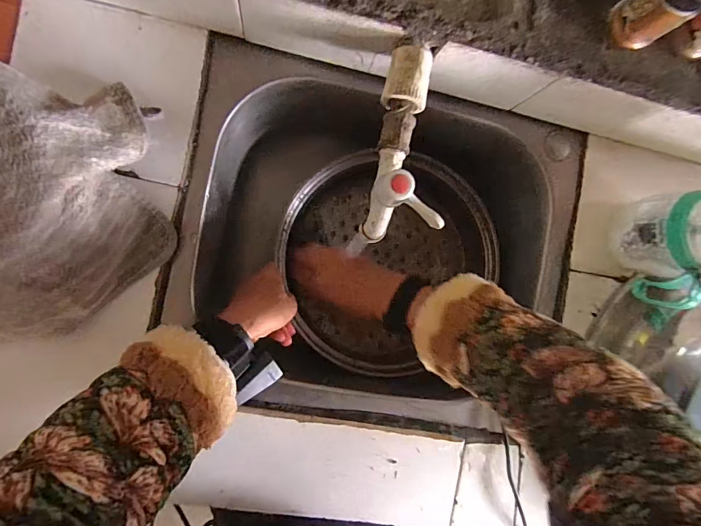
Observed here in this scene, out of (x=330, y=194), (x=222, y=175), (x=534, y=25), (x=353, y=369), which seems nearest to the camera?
(x=534, y=25)

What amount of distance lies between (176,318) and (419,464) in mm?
290

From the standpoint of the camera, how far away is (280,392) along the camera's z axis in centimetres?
40.1

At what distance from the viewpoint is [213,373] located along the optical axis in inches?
11.68

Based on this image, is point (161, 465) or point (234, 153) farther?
point (234, 153)

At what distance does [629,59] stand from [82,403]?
20.04 inches

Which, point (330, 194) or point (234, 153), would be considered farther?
point (330, 194)

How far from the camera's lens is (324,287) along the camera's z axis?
46.4cm

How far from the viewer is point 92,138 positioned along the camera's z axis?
0.290 metres

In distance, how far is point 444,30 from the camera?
330 mm

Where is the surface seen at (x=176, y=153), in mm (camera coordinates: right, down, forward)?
(-173, -109, 388)

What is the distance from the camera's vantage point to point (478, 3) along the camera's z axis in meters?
0.328

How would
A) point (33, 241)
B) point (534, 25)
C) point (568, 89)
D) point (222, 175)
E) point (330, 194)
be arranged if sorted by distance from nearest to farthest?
point (33, 241), point (534, 25), point (568, 89), point (222, 175), point (330, 194)

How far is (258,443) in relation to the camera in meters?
0.391

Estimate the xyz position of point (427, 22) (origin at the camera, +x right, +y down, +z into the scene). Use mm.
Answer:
(62, -196, 326)

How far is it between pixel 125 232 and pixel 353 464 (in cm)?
31.5

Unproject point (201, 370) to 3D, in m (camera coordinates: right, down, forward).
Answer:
(-0.112, 0.081, 0.293)

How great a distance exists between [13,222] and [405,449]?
0.392m

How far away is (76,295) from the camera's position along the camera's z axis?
1.050ft

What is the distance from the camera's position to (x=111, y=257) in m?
0.336

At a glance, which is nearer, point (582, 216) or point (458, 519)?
point (458, 519)

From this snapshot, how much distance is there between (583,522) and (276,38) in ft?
1.433

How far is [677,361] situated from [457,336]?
24.3 cm
